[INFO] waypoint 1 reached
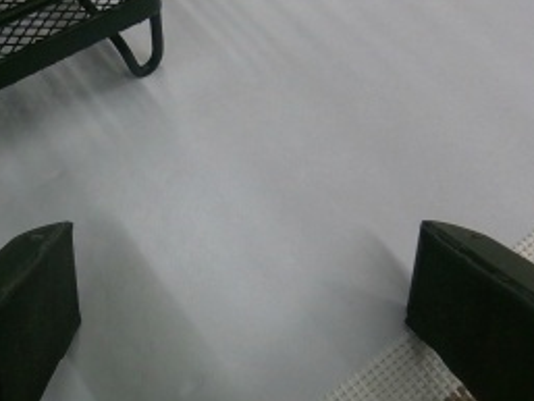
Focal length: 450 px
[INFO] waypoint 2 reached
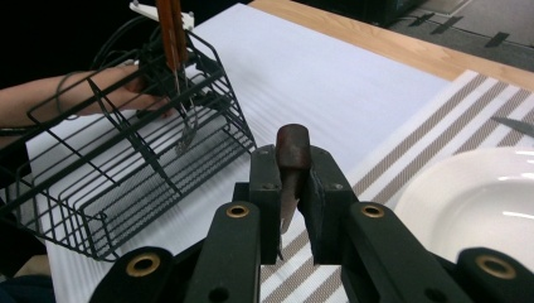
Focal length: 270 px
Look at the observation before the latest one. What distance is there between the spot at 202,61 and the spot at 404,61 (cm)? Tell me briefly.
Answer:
My estimate is 5.9 cm.
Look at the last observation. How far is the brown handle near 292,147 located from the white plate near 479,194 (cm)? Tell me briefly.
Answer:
Around 22.0 cm.
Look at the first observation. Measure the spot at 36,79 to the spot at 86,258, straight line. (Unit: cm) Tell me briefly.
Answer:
The distance is about 5.8 cm.
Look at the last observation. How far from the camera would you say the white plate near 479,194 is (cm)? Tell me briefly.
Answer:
22.9 cm or so.
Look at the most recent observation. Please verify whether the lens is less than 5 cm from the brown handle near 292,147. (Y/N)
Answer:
N
